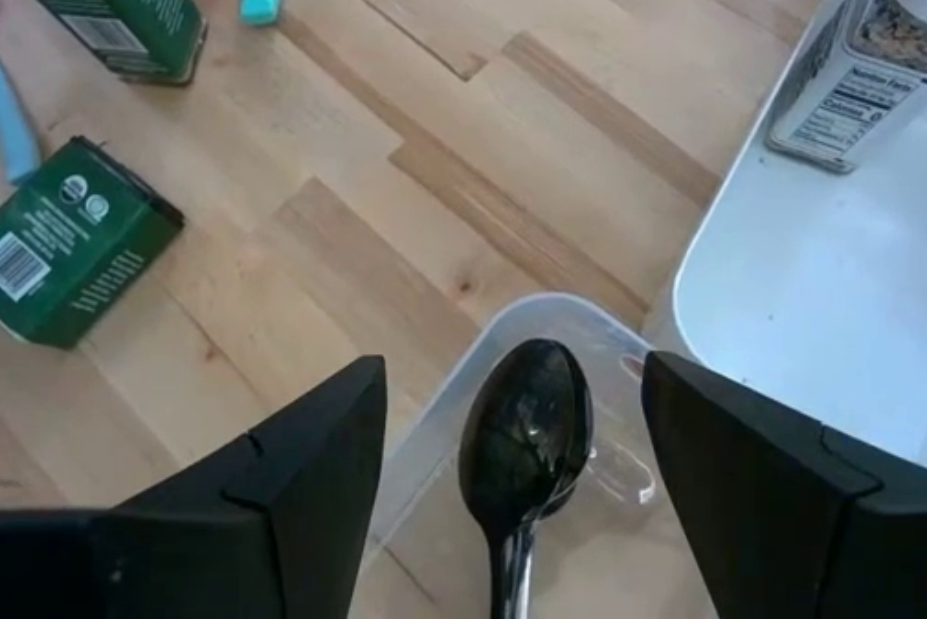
Left of the end effector or right of it, where's the dark green spice tin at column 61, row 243? Answer in a sentence.
Answer: It's left for the dark green spice tin.
Left of the end effector or right of it, where's the green-labelled jar? Answer in a sentence.
Answer: It's left for the green-labelled jar.
Left of the end effector or right of it, where's the white-capped spice bottle? Answer in a sentence.
Answer: It's right for the white-capped spice bottle.
Left of the end effector or right of it, where's the white rectangular bin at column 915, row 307? Answer in a sentence.
Answer: It's right for the white rectangular bin.
Left of the end effector or right of it, where's the light blue utensil handle? Answer in a sentence.
Answer: It's left for the light blue utensil handle.
For the hand to aim right at the green-labelled jar, up or down according to its camera? Answer in a sentence.
Answer: Move the hand up.
how far is the black plastic spoon off the gripper line vertically in the hand cam
Answer in a sentence.
Answer: Move 5.7 cm down.
Quick check: fingertips to the black plastic spoon, along the approach axis, how far? Tell me briefly.
Answer: About 7.0 cm.
